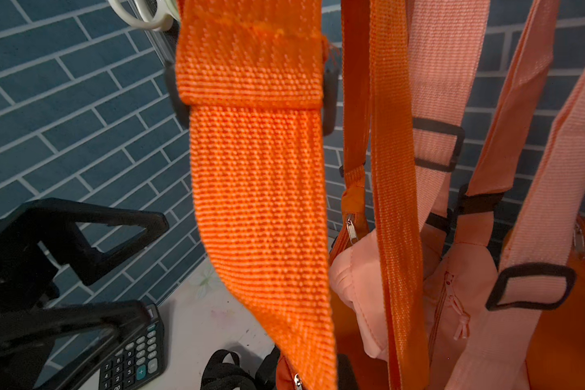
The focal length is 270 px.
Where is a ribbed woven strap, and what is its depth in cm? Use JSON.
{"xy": [250, 41], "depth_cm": 6.3}
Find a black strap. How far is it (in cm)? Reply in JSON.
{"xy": [226, 376], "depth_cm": 43.3}
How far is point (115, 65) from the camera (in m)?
0.526
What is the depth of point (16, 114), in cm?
43.9
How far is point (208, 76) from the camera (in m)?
0.061
